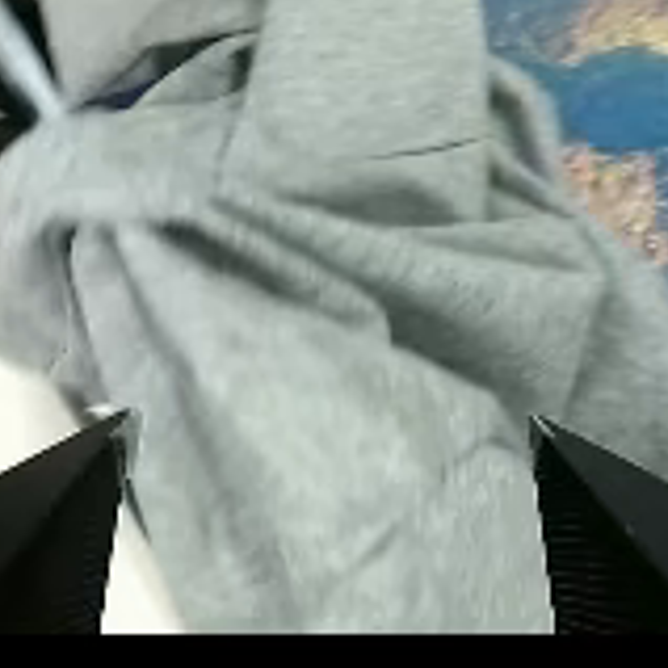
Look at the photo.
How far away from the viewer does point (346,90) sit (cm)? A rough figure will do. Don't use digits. fifty centimetres
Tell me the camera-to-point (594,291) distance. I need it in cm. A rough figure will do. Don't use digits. forty-four centimetres
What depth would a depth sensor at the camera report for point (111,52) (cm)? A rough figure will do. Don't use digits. fifty-eight centimetres
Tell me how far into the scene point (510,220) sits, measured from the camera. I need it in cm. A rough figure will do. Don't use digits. forty-eight centimetres
